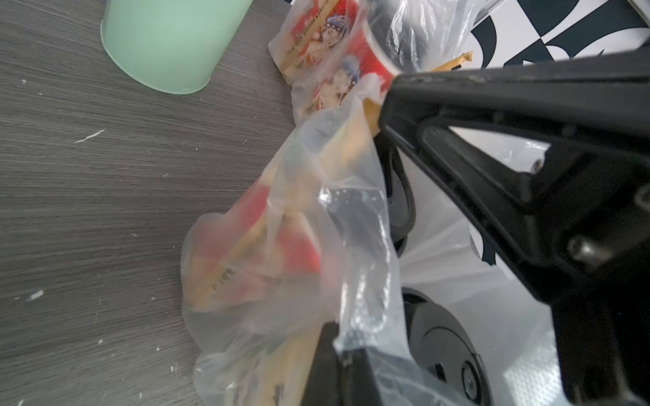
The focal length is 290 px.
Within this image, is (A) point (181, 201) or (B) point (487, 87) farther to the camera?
(A) point (181, 201)

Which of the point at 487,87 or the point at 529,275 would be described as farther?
the point at 529,275

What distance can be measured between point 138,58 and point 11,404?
237 millimetres

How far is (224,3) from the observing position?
22.9 centimetres

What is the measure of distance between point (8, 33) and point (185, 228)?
0.195m

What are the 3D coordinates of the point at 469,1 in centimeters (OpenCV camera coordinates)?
(15.3, -20.0, 28.4)

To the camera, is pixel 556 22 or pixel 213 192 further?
pixel 556 22

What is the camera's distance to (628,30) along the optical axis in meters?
0.504

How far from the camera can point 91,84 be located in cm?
25.3

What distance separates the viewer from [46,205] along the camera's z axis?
207 millimetres

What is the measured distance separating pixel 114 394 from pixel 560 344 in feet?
0.796

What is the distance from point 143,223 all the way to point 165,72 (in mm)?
135

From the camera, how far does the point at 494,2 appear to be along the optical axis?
2.142 ft

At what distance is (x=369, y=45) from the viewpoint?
0.294 metres

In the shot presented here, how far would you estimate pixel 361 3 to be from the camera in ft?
0.950

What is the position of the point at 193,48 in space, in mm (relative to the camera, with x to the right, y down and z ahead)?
(-120, -132, 258)

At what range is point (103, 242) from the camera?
221mm
